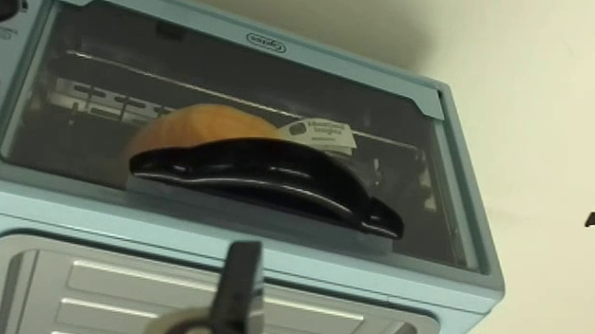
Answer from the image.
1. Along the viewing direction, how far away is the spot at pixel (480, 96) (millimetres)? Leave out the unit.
531
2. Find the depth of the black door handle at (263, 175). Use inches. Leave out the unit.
12.4
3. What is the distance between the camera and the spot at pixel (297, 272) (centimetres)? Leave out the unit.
33.0
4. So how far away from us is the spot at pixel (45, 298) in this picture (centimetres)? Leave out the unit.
34.3
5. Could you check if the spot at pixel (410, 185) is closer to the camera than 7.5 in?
Nope
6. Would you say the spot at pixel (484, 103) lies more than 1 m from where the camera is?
Nope
